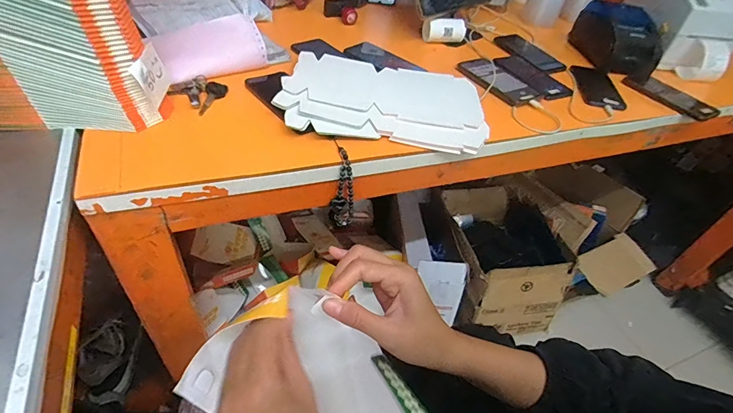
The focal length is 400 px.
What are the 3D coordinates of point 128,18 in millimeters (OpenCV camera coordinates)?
(-281, -222, 469)

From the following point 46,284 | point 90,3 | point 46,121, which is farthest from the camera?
point 46,121

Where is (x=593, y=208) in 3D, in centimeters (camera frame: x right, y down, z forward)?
(73.4, 0.6, 128.2)

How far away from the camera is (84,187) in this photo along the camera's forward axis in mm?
446

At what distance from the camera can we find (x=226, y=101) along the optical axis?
618 mm

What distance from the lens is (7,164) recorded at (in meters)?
0.480

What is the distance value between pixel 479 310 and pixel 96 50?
37.56 inches

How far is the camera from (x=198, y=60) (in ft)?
2.121

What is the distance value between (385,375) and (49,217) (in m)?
0.379

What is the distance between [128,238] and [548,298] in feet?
3.227

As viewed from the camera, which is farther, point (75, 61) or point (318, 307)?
point (75, 61)

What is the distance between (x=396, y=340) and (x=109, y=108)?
18.17 inches

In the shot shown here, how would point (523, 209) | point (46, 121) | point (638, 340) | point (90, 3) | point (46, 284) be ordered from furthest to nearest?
point (638, 340) → point (523, 209) → point (46, 121) → point (90, 3) → point (46, 284)

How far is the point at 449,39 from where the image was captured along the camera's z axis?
900 millimetres

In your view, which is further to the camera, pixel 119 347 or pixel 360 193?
pixel 119 347

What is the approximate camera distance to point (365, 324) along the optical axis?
298mm

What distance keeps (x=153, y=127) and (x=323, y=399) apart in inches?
16.40

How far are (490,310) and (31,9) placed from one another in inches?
40.70

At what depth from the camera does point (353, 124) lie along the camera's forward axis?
0.593 meters

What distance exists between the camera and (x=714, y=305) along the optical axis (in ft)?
4.450

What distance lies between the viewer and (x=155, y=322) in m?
0.634

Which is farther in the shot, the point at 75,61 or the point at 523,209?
the point at 523,209

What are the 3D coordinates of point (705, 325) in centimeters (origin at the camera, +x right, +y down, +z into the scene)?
(116.8, 41.1, 136.9)
